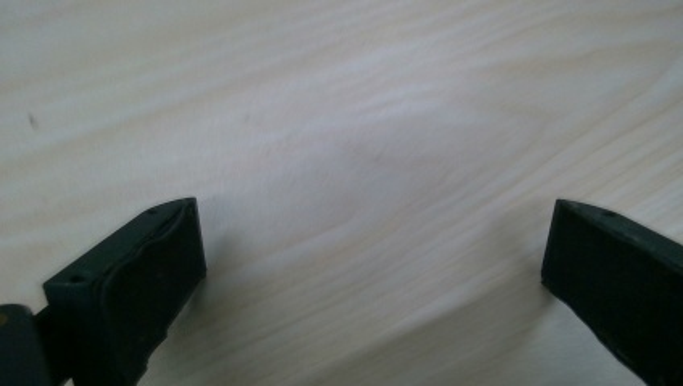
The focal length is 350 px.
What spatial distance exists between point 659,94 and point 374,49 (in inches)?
3.87

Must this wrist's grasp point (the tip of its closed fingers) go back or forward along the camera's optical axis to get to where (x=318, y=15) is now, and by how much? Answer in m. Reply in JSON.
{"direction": "forward", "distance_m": 0.019}

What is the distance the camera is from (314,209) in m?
0.105

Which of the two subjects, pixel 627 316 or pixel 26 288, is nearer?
pixel 627 316

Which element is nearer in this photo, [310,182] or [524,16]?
[310,182]

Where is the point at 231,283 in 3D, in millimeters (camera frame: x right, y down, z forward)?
(-30, 26, 98)

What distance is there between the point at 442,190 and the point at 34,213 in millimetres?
125

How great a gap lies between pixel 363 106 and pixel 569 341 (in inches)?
3.54

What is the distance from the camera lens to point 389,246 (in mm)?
101

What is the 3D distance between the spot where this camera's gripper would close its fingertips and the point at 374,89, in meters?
0.043

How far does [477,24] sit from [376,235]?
0.294 feet

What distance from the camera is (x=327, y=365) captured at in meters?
0.090

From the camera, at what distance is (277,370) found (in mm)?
90

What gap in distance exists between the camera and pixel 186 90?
120 mm

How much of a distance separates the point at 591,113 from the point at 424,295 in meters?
0.084

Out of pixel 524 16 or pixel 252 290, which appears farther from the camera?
pixel 524 16

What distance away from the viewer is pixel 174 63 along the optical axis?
0.408ft

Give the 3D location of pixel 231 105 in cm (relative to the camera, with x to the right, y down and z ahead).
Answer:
(-3.7, -2.9, 11.8)

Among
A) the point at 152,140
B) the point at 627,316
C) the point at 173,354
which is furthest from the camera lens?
the point at 152,140

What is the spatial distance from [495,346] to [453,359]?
0.012 m

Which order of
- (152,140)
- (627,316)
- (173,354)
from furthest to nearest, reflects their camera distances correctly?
(152,140) > (173,354) > (627,316)

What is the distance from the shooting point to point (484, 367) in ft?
0.294

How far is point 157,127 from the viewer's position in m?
0.115

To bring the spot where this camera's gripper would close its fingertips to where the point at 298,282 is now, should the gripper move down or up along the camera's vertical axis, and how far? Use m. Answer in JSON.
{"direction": "down", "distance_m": 0.019}

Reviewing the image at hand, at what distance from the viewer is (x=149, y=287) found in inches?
2.61

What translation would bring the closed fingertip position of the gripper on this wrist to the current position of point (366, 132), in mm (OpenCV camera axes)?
(-2, -26, 1)

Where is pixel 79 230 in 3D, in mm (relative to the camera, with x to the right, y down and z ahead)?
(-78, 12, 104)
